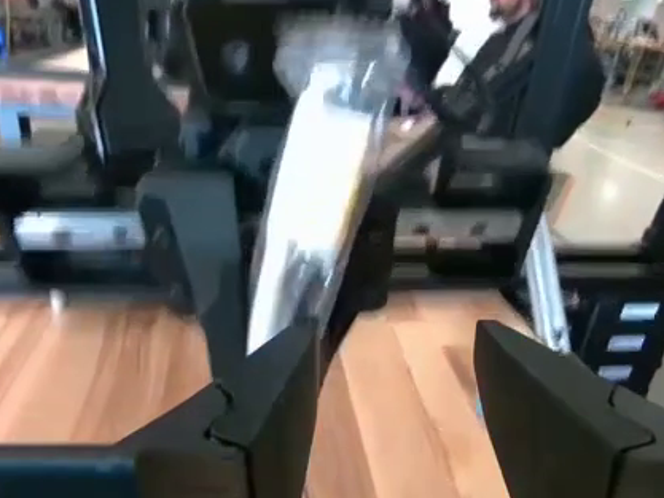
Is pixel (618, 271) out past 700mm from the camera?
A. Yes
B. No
B
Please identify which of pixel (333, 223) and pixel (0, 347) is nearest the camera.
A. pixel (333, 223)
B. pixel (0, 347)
A
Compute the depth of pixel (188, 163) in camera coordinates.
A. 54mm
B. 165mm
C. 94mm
B
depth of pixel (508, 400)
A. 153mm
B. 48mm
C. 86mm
C
